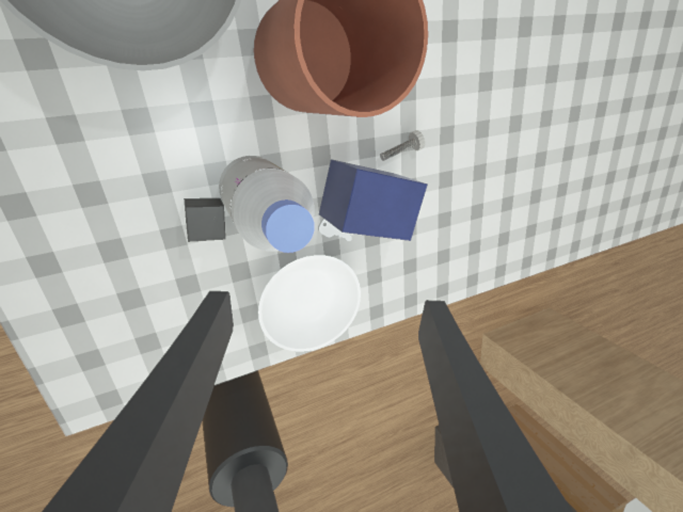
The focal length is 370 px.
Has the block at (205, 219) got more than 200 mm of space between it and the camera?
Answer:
Yes
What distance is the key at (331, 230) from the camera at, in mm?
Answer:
369
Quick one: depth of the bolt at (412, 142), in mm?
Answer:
358
